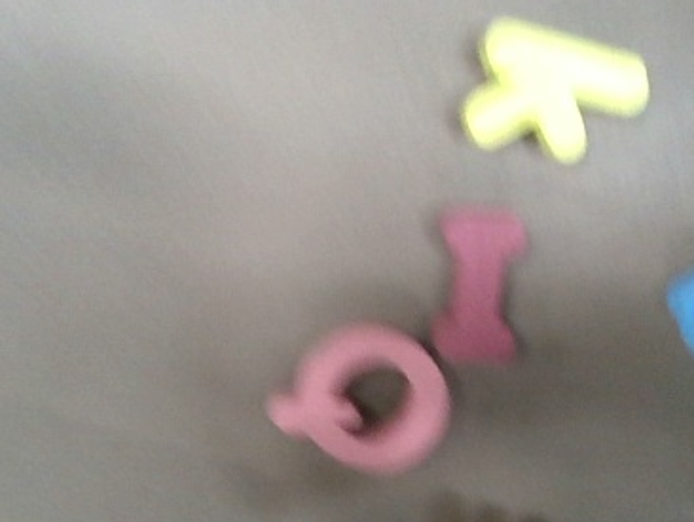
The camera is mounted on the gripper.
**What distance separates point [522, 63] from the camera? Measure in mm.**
152 mm

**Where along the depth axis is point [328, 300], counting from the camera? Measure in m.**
0.166 m

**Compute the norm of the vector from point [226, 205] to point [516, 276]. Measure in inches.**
2.6 in

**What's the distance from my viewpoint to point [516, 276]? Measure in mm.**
166 mm

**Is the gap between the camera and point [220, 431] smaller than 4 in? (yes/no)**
No

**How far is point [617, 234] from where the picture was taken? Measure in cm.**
16.5 cm

